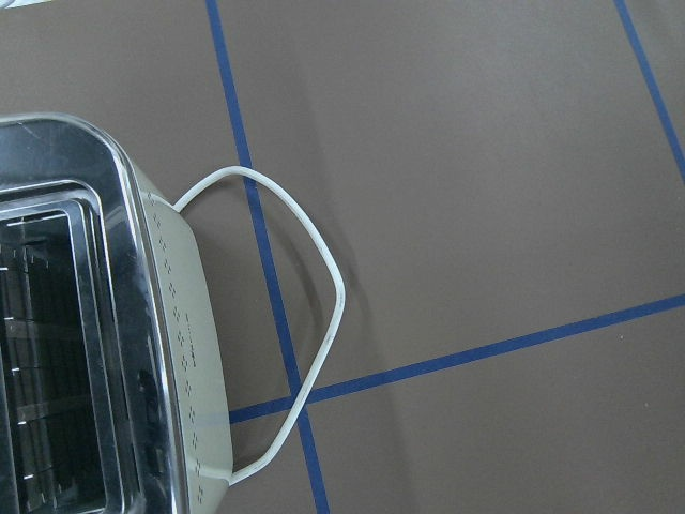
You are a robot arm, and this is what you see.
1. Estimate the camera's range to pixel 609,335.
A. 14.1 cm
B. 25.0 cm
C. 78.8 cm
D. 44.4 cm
D.
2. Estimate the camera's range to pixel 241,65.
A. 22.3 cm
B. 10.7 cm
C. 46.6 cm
C.
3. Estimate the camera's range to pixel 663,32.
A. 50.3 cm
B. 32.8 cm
A.
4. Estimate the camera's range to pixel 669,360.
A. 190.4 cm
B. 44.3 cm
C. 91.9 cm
B.
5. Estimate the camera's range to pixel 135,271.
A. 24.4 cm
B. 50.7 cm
A.
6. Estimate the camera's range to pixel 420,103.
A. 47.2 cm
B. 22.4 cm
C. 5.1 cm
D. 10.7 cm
A.
